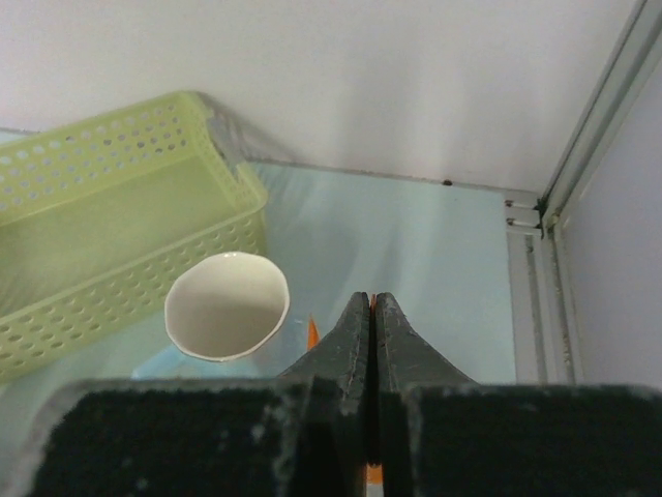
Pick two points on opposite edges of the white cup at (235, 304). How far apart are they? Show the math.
Actual span ≈ 8.0 cm
Edges: (165, 317), (289, 295)
Span in the image = √((289 − 165)² + (317 − 295)²) = 126 px
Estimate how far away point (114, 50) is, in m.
0.47
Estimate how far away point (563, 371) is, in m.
0.43
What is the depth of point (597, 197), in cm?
46.6
